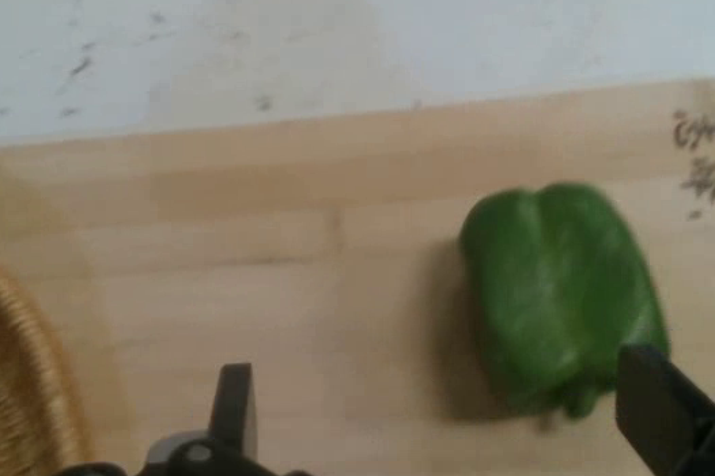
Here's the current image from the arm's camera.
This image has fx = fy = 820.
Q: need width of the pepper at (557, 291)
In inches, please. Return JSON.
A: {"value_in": 2.4}
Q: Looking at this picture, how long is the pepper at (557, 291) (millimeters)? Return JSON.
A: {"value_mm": 88}
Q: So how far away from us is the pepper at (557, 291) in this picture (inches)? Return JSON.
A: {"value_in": 11.6}
